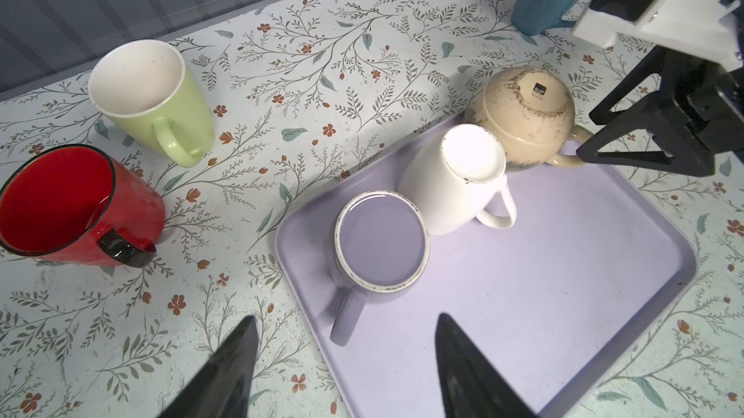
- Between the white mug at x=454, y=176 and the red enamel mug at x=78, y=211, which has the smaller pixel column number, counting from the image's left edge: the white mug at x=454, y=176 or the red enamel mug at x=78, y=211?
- The red enamel mug.
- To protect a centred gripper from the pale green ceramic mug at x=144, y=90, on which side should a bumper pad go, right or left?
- Left.
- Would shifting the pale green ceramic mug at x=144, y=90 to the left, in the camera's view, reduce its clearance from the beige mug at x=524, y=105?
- No.
